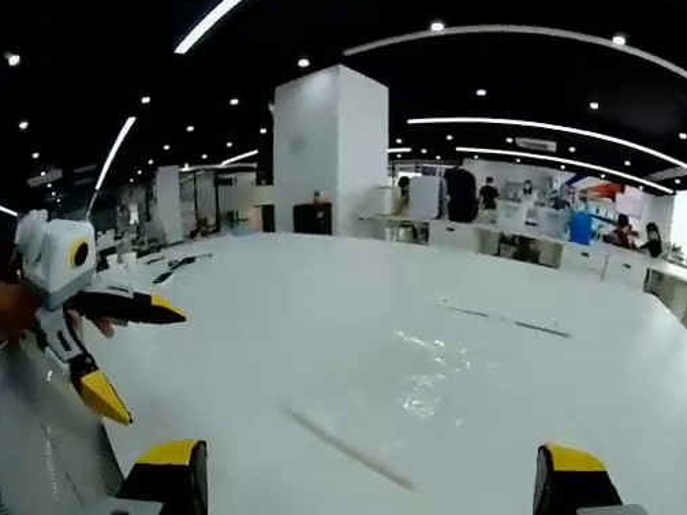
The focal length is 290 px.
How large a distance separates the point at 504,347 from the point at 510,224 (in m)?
2.061

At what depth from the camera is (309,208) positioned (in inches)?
106.74

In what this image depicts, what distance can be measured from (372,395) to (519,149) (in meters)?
6.380

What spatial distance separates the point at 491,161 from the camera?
5.323 metres

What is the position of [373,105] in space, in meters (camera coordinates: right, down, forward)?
(0.298, -1.759, 2.965)

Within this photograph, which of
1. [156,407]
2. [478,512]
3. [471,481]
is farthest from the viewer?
[156,407]

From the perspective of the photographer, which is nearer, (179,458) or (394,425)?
(179,458)

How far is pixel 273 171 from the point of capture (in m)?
3.133

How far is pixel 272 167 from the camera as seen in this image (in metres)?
3.182

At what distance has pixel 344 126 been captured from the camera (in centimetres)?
266.5

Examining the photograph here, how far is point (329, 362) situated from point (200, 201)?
6126mm

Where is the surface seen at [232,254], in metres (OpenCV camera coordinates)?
(-0.465, -0.024, 1.151)

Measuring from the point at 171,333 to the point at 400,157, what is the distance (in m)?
5.815

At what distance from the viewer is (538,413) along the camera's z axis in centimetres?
22.8

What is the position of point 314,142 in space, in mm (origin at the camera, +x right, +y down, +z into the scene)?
(-304, -1176, 2762)

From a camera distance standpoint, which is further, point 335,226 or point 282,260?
point 335,226

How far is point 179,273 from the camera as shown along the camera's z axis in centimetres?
90.4

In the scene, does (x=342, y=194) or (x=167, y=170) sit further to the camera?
(x=167, y=170)

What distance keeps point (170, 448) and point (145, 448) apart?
226 millimetres

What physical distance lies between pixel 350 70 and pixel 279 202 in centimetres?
167.2

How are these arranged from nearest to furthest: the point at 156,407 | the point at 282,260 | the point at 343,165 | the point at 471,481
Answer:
the point at 471,481 < the point at 156,407 < the point at 282,260 < the point at 343,165

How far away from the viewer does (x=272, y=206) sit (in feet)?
10.834

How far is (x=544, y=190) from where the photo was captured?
4768 mm
